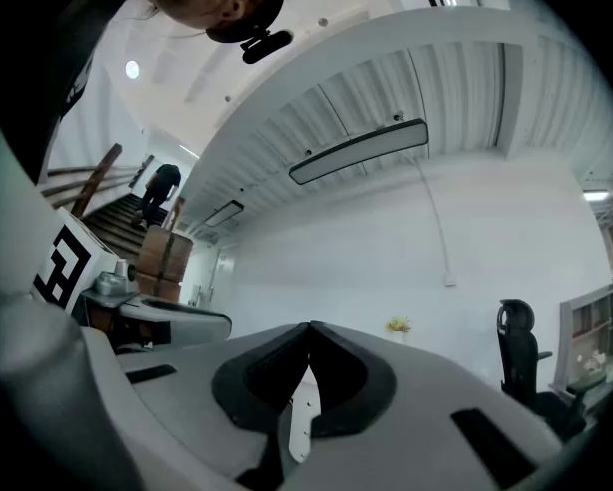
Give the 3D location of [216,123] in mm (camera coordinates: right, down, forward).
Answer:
(-1117, -1483, 1388)

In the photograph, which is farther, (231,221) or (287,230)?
(231,221)

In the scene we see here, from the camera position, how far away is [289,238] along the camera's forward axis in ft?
6.624

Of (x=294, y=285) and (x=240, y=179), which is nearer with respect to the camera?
(x=294, y=285)

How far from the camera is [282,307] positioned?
1625 mm

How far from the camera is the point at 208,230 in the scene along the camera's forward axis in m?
3.139

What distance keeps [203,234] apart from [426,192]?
4.330 m

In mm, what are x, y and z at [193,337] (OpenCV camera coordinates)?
(-95, 77, 99)

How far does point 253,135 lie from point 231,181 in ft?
2.857

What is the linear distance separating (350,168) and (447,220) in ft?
3.977

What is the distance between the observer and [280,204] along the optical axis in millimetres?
2468

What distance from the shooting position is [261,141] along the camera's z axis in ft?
4.557

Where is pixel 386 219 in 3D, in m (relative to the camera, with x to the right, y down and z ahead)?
(0.776, -0.252, 1.342)

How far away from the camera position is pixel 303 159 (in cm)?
160.8

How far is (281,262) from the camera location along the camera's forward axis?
6.306 feet

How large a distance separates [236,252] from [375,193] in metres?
2.500

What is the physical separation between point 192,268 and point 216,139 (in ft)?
13.686

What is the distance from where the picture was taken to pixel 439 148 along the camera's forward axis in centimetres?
116.7

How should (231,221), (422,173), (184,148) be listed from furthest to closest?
(231,221) > (184,148) > (422,173)

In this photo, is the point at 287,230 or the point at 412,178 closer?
the point at 412,178

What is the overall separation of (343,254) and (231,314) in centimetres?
192.3

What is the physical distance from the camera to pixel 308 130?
4.151 feet

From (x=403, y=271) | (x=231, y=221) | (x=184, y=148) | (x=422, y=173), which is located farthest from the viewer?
(x=231, y=221)
